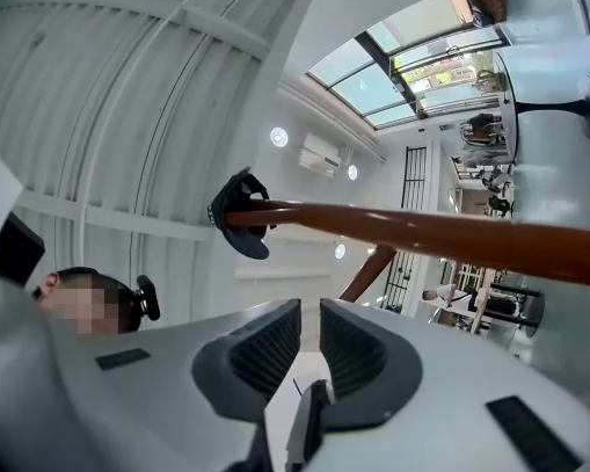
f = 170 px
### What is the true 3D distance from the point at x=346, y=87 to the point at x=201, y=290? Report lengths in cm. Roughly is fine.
~558 cm

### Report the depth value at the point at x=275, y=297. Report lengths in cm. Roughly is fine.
~626 cm

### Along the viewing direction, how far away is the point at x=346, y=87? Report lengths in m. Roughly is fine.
~3.73 m

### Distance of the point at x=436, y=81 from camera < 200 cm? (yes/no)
no

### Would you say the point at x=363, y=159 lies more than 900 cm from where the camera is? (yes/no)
no

